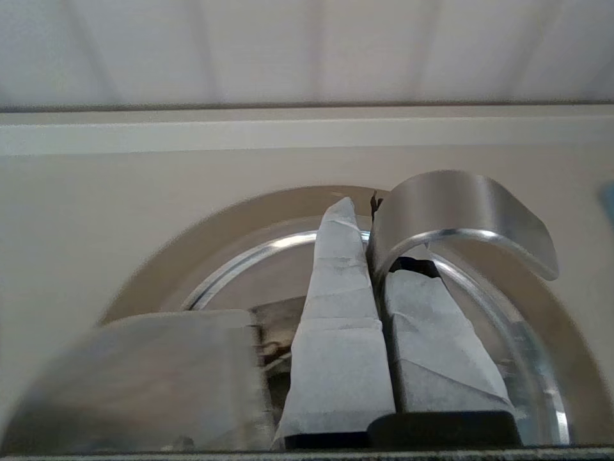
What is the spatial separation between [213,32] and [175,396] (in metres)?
0.230

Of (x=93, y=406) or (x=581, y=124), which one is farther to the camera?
(x=581, y=124)

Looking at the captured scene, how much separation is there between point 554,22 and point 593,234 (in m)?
0.160

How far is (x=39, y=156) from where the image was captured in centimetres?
32.3

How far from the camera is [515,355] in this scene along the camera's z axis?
246 millimetres

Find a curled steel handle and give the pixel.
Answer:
(461, 218)

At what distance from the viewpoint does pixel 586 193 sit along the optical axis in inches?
12.56

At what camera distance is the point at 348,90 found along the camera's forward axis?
0.325 meters

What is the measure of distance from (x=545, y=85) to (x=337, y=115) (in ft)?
0.578

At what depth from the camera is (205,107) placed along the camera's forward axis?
1.079 ft

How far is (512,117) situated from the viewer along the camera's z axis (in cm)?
32.6

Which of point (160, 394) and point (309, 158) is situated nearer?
point (160, 394)

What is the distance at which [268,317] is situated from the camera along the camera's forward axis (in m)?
0.257

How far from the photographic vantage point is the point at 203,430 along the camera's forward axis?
0.224 m

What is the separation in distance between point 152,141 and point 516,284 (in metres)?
0.286

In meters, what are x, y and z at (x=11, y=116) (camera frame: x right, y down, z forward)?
(-0.213, -0.083, 0.310)

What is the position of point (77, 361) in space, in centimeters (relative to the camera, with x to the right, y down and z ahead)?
(-13.0, 7.4, 24.1)
